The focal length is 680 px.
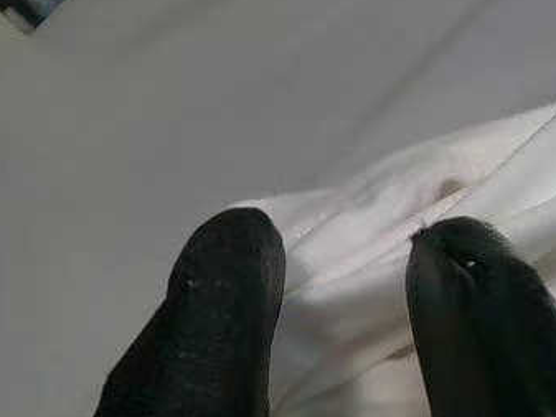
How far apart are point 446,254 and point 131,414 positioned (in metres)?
0.04

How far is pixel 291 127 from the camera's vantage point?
264 millimetres

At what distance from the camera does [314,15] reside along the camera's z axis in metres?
0.31

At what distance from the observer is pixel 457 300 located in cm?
7.6

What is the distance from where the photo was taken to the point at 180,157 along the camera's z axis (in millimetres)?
312

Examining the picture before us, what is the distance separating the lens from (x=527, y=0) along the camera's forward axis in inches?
8.46

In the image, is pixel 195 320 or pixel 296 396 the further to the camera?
pixel 296 396

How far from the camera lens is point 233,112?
11.91 inches

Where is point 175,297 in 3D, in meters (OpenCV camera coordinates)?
(-0.012, 0.010, 0.076)

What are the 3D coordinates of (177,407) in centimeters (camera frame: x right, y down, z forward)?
(-0.9, 1.8, 6.1)

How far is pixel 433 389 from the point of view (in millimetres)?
84

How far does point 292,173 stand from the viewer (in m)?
0.24

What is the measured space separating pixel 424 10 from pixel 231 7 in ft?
0.51

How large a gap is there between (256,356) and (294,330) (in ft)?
0.14

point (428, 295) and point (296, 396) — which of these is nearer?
point (428, 295)

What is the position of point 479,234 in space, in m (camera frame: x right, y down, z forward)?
(0.026, 0.004, 0.087)

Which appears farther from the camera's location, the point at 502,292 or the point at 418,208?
the point at 418,208

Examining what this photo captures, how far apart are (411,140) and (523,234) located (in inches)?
4.21

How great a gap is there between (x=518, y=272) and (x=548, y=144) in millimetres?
48

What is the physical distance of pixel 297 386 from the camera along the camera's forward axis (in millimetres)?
119

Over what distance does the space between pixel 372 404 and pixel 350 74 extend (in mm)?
165
